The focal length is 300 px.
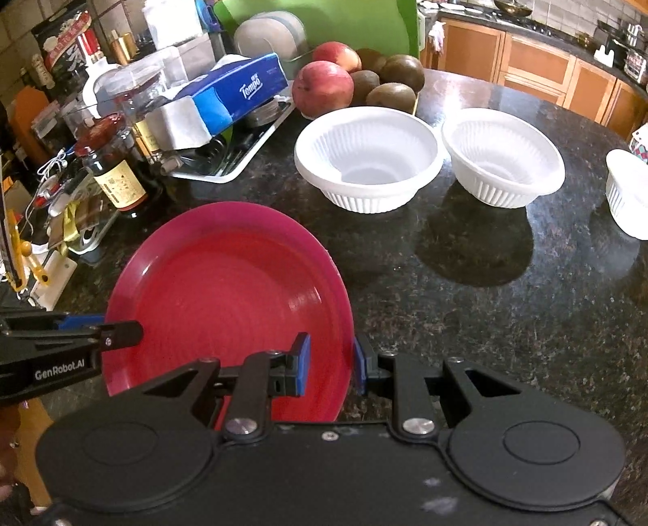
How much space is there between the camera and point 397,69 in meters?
0.362

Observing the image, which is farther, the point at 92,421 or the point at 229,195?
the point at 229,195

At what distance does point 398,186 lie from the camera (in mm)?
219

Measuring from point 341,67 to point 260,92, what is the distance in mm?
112

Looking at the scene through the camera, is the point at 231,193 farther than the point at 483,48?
No

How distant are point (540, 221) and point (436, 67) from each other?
246.0cm

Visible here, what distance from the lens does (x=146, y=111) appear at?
0.284 metres

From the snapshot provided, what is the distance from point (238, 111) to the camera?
1.020ft

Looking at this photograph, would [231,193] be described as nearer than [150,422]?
No

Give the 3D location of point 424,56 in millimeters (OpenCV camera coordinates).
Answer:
(549, -1247, 1419)

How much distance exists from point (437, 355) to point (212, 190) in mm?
302

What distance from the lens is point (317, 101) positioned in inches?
13.43

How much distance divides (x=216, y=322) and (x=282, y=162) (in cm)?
23.8

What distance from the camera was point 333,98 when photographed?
1.108ft

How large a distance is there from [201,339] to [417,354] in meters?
0.153

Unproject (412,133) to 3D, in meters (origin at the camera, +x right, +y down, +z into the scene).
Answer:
(0.080, -0.133, 0.275)

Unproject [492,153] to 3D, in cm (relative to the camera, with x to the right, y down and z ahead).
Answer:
(18.6, -13.1, 29.9)

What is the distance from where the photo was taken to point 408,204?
0.294m

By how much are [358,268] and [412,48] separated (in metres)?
0.509

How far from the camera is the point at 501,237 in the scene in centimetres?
26.2

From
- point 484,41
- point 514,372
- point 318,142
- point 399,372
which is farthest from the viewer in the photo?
point 484,41

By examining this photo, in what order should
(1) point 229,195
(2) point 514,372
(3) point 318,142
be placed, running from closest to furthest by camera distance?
1. (2) point 514,372
2. (3) point 318,142
3. (1) point 229,195

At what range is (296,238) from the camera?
0.572 feet
